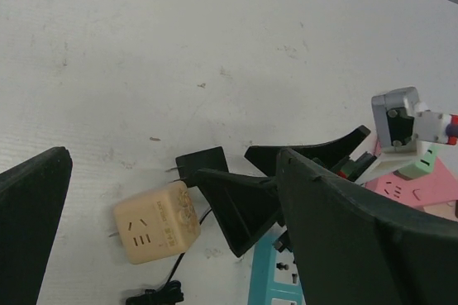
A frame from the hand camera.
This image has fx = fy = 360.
the socket separation from fingertips ... 0.175 m
